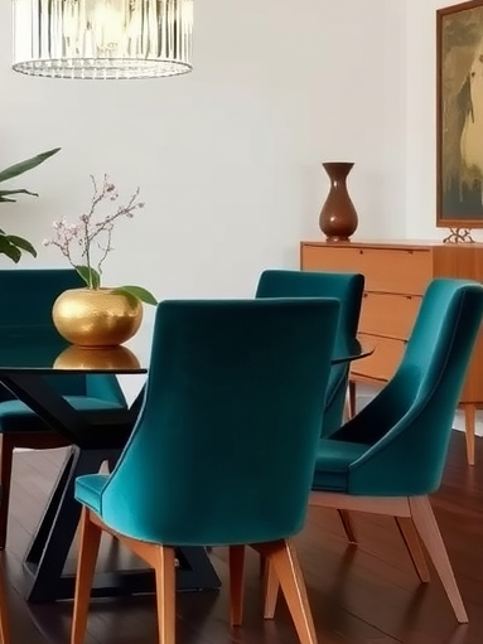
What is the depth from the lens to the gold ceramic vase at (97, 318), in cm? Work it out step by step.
Edge pixels: (52, 317), (143, 317)
Actual span across the line of sight ≈ 26.5 cm
Span in the image = 143 − 52 = 91 px
Focal length ≈ 1300 px
Depth = focal length × actual span ÷ span in the image = 1300 × 26.5 ÷ 91 = 378.6 cm
